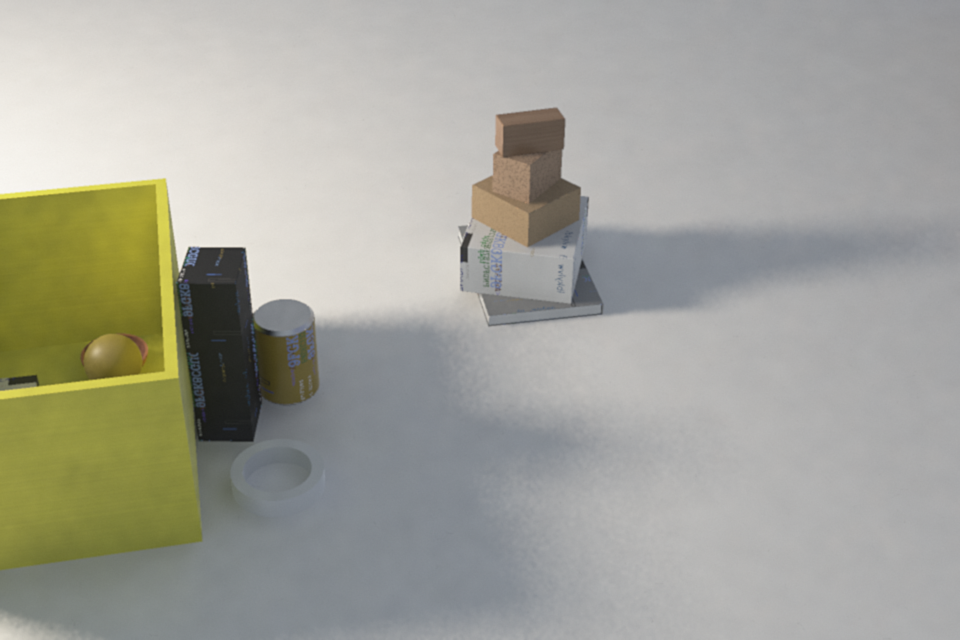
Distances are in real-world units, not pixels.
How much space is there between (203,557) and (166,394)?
0.20 metres

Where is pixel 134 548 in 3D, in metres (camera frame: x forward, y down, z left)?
(1.439, 0.240, 0.363)

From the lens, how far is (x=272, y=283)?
1.86 m

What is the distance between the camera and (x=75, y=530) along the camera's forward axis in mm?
1408

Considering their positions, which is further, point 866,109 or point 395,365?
point 866,109

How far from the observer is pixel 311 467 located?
60.10 inches

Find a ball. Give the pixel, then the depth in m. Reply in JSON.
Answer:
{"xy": [112, 357], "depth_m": 1.580}

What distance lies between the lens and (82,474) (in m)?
1.37

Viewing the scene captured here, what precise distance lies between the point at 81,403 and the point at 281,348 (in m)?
0.31

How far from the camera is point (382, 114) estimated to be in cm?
226.9

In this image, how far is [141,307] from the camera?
1726 millimetres

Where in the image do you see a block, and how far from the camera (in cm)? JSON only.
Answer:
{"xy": [530, 132], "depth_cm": 173.4}

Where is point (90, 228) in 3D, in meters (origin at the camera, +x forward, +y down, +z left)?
(1.648, -0.110, 0.469)

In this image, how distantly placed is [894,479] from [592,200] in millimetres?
685

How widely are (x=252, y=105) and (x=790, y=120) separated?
2.938 feet

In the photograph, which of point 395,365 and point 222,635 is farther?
point 395,365

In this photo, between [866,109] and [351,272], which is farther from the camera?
[866,109]

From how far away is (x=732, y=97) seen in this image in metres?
2.33

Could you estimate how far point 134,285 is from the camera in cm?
170.6
